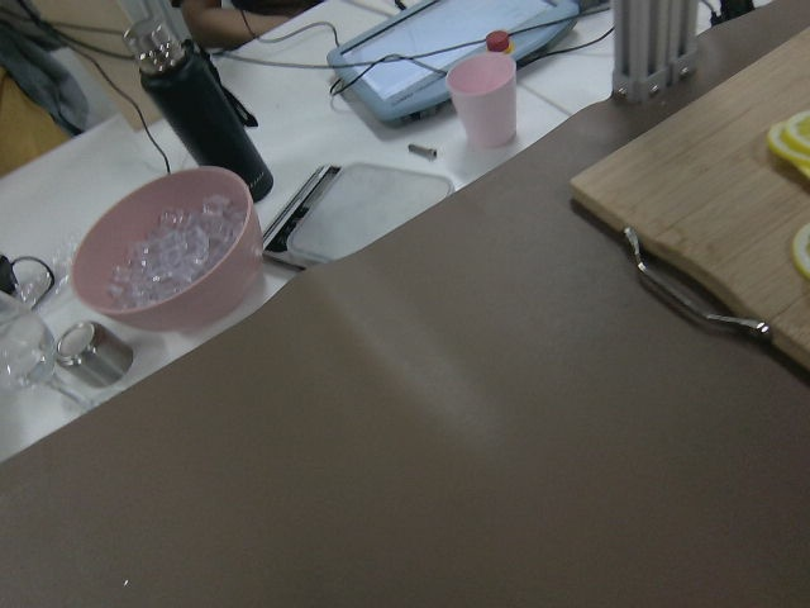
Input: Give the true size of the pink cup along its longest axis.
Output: 98 millimetres
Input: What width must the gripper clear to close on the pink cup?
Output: 62 millimetres
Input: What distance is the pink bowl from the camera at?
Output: 578 millimetres
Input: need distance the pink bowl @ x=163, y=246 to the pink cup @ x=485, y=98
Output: 343 millimetres
